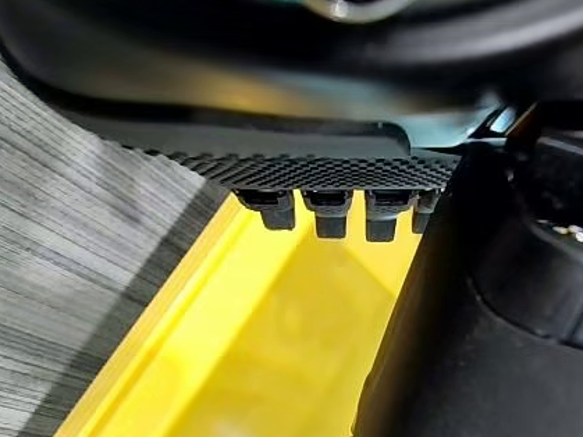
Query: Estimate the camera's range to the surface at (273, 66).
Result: 5.4 centimeters
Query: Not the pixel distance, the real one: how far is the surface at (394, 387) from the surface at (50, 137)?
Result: 62.0 centimeters
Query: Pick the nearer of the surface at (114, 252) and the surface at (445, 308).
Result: The surface at (445, 308)
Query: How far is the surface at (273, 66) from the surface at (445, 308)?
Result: 4.3 centimeters
